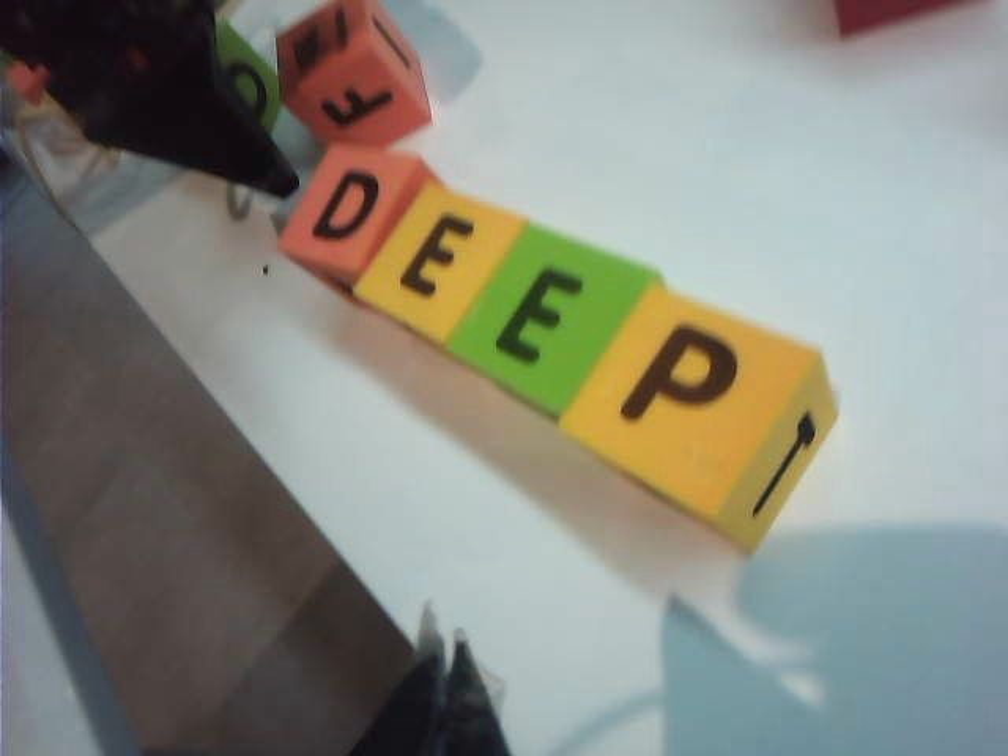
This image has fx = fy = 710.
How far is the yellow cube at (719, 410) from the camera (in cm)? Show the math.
Real size: about 6.3 cm
Opposite edges: (612, 341), (805, 466)
Apparent size = sqrt((805 - 612)^2 + (466 - 341)^2) = 230 px
Distance = focal length * real size / apparent size = 710 * 6.3 / 230 = 19.4 cm
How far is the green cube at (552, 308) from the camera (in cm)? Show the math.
Real size: about 5.0 cm
Opposite edges: (501, 384), (594, 247)
Apparent size = sqrt((594 - 501)^2 + (384 - 247)^2) = 166 px
Distance = focal length * real size / apparent size = 710 * 5.0 / 166 = 21.4 cm
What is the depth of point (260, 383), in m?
0.334
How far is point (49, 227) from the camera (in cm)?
212.6
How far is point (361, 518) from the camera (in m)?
0.278
